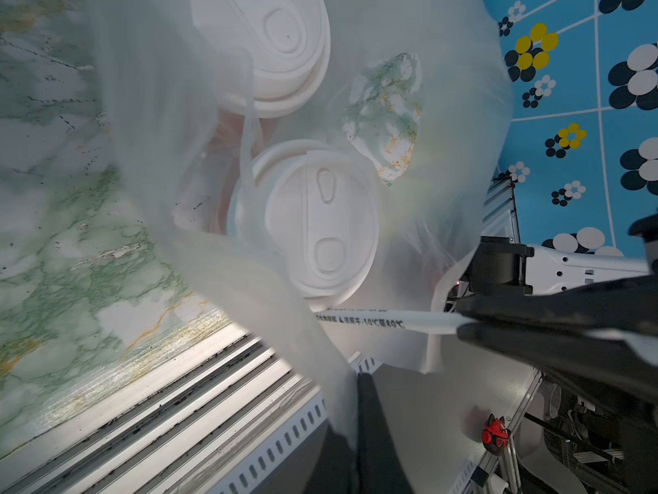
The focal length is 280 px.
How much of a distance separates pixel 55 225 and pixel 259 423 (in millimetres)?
264

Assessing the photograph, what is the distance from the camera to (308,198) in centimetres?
14.8

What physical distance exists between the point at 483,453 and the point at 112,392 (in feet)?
2.357

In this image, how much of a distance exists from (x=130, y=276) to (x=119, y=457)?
5.86 inches

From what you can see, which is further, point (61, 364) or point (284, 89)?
point (61, 364)

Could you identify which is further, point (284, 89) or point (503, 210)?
point (503, 210)

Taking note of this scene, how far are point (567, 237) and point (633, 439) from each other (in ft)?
2.158

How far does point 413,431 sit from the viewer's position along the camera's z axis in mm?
485

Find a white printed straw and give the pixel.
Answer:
[370,321]

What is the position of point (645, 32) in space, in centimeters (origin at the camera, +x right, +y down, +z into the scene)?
(50.8, -32.2, 38.4)

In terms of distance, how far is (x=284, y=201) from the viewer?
142 millimetres

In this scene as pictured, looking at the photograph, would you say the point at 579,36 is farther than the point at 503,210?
No

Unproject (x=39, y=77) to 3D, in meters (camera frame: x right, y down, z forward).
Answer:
(-0.213, -0.117, 0.216)

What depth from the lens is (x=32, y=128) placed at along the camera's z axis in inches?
8.53

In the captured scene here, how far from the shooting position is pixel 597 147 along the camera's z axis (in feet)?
1.590

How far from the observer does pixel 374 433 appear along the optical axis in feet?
0.229

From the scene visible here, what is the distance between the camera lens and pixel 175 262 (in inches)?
10.75

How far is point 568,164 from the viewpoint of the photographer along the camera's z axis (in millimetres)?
531
